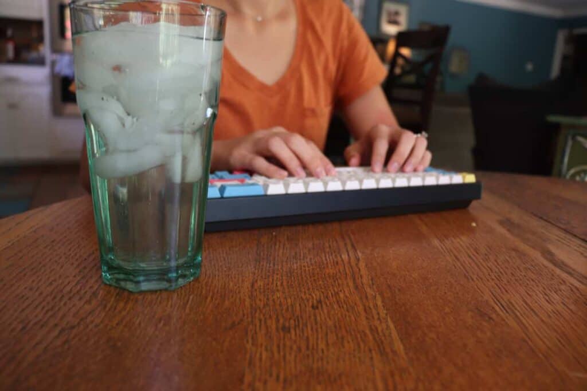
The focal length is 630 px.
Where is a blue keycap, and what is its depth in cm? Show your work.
Location: (241, 190)
Edges: (220, 191), (262, 189)
Span in the image = sqrt((262 - 220)**2 + (191 - 189)**2) = 42 px
Real span ~ 3.8 cm
Depth = focal length * real span / span in the image = 630 * 3.8 / 42 = 57.0 cm
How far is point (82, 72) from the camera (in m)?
0.433
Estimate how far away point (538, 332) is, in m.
0.419
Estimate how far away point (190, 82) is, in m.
0.432
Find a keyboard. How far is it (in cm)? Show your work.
Location: (332, 197)
Edges: (208, 204), (480, 188)
Span in the image = sqrt((480 - 208)**2 + (204 - 188)**2) = 272 px
Real span ~ 26.2 cm
Depth = focal length * real span / span in the image = 630 * 26.2 / 272 = 60.7 cm
